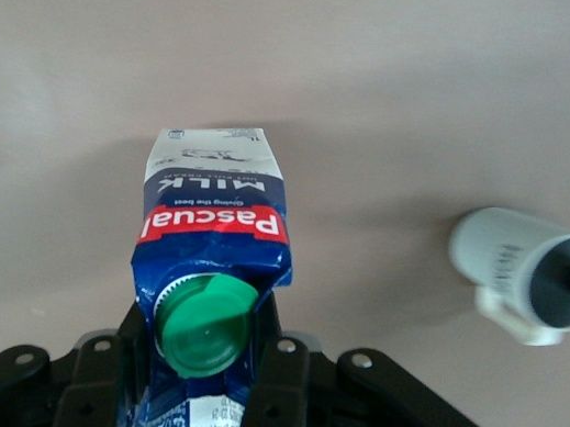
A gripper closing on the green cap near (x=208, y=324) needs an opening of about 3.0 cm.
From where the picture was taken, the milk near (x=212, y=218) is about 14.7 cm away.
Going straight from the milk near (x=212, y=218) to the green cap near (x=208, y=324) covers 3.5 cm.
